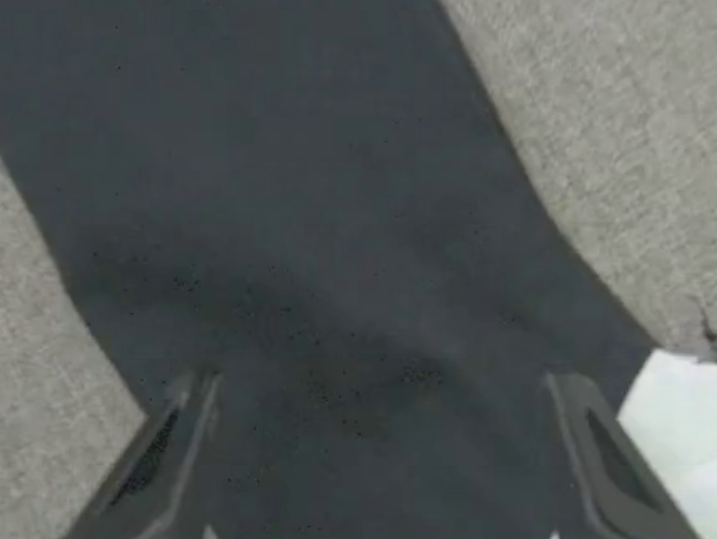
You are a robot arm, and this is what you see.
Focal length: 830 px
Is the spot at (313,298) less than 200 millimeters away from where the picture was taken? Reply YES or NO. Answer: YES
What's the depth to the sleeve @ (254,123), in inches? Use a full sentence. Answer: The sleeve @ (254,123) has a depth from the camera of 4.9 inches.
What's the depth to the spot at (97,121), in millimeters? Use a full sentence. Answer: The distance between the lens and the spot at (97,121) is 125 millimeters.
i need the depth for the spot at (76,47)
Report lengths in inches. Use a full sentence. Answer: The spot at (76,47) has a depth from the camera of 5.0 inches.
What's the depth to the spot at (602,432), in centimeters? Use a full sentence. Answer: Measured from the camera, the spot at (602,432) is 9.4 centimeters away.
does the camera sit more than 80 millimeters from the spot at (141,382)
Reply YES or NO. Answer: YES
